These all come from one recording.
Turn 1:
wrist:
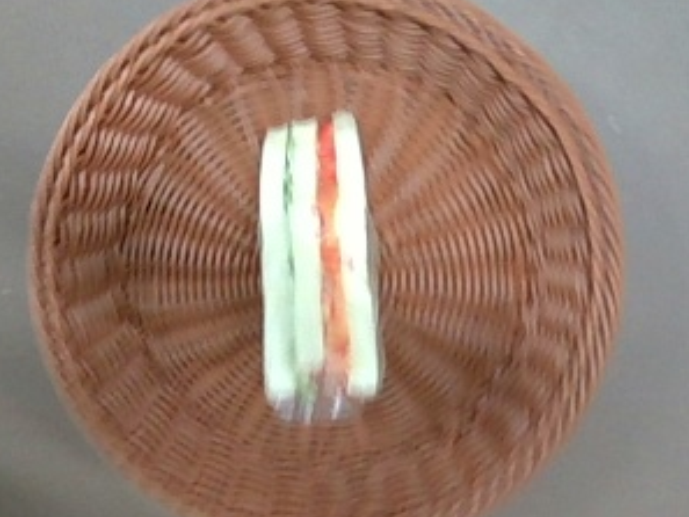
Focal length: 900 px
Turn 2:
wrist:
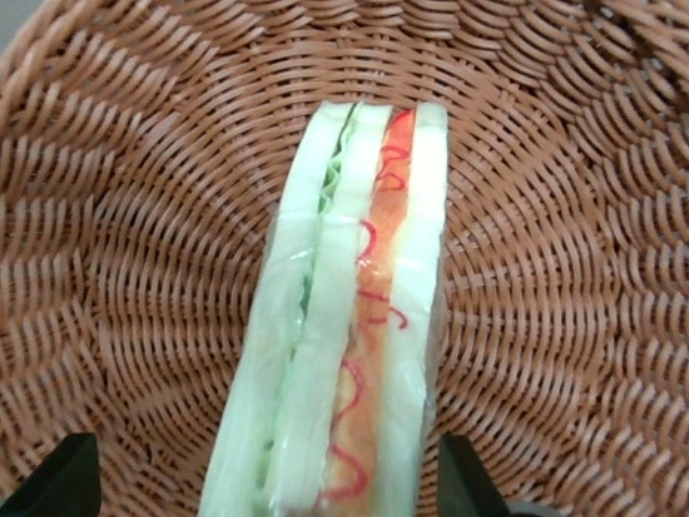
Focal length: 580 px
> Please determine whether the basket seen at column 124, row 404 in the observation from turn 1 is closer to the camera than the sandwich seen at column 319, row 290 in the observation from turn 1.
No.
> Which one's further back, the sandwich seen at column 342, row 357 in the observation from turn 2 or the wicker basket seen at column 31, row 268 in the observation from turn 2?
wicker basket
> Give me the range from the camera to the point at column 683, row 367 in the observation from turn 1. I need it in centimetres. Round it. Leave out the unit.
51
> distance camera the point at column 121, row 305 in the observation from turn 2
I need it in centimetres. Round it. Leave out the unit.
24
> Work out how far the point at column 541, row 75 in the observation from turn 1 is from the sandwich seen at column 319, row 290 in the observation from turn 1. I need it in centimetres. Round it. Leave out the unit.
15
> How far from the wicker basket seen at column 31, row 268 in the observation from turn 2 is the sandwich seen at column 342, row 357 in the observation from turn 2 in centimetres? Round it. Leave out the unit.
15
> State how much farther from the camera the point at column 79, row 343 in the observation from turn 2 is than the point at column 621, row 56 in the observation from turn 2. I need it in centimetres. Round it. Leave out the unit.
5
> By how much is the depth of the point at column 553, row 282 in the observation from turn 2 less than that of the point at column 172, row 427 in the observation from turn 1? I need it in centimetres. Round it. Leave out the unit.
26
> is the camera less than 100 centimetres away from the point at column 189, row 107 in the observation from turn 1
Yes.
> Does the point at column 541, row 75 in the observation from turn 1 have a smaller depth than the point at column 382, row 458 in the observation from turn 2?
No.
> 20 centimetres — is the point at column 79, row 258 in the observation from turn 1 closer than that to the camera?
No.
